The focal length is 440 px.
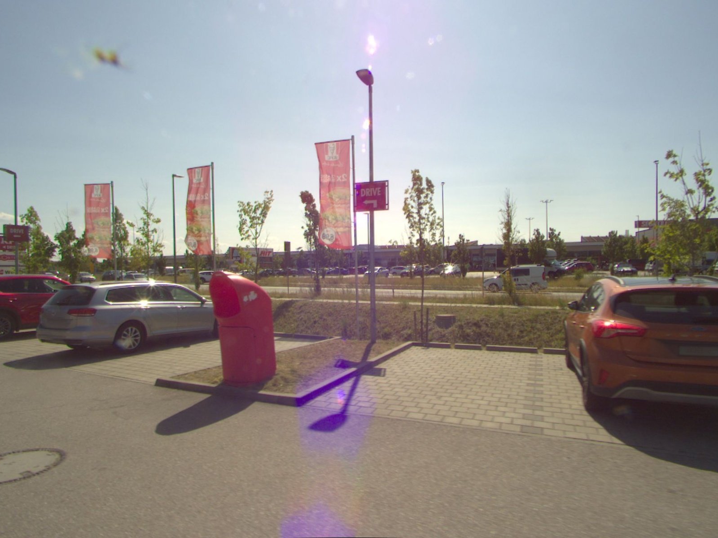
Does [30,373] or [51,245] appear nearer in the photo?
[30,373]

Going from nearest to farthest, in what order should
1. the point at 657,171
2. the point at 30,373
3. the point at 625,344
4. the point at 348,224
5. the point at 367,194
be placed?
1. the point at 625,344
2. the point at 30,373
3. the point at 367,194
4. the point at 348,224
5. the point at 657,171

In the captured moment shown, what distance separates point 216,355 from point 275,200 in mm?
10077

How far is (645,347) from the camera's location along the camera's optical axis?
441 cm

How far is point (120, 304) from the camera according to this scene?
878cm

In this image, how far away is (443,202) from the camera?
50.5m

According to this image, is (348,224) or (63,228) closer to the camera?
(348,224)

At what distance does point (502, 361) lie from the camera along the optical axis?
321 inches

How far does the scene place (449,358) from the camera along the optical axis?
8.44 m

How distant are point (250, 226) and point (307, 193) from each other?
390 inches

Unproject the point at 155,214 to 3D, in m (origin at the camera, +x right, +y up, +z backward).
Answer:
(-10.08, 2.60, -21.59)

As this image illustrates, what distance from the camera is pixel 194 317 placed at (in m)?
10.5

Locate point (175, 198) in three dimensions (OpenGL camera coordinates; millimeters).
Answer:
(-11130, 4113, -26446)

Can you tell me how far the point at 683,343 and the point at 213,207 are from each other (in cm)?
1883

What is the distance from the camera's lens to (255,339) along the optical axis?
19.1 feet

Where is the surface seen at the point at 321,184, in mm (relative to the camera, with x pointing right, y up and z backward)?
(-1423, 3113, -16779)

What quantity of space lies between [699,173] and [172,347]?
1387 centimetres

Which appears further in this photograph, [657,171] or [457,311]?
[657,171]

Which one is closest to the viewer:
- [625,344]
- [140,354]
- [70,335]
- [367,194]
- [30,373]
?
[625,344]

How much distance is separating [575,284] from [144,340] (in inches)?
1462

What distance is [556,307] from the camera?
19.3 metres

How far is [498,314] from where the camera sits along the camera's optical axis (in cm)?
1653

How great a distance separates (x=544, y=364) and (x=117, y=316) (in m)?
8.19
